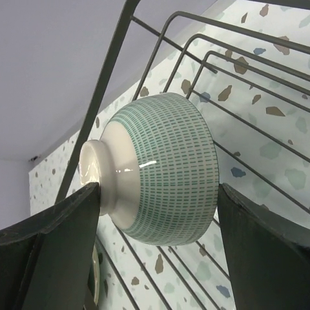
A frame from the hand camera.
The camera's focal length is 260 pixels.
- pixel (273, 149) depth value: 221 mm
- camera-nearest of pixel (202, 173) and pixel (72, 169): pixel (202, 173)
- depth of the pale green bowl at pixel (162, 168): 130 mm
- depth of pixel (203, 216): 135 mm
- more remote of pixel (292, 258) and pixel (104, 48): pixel (104, 48)
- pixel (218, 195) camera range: 135 mm
